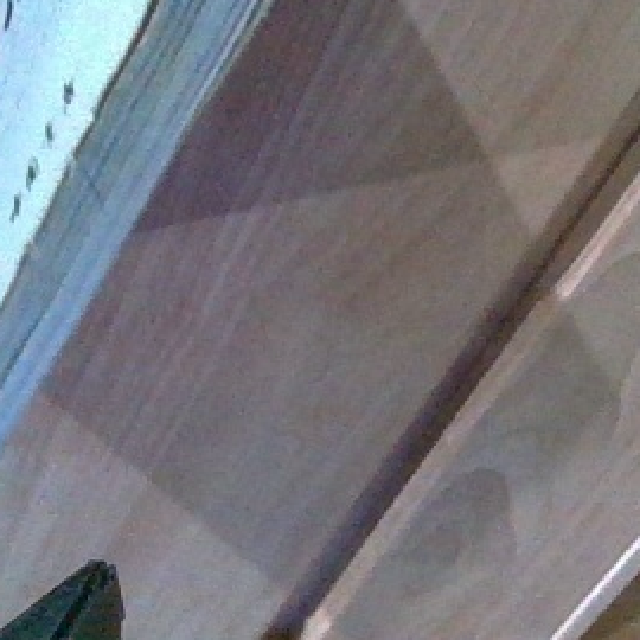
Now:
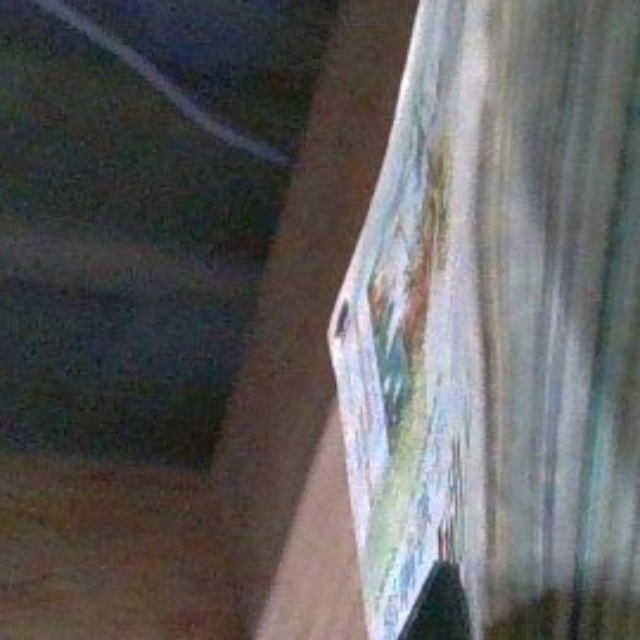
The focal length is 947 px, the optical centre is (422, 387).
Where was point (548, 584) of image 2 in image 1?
moved
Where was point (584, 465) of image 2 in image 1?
moved
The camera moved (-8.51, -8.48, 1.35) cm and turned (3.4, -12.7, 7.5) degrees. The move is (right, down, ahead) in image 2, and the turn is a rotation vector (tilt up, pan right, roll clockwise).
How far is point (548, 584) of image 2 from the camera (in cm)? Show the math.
Same point in image 1: it moved, so can't triangulate
Depth by eye ≈ 6.3 cm
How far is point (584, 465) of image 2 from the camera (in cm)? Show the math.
Same point in image 1: it moved, so can't triangulate
Depth by eye ≈ 6.1 cm
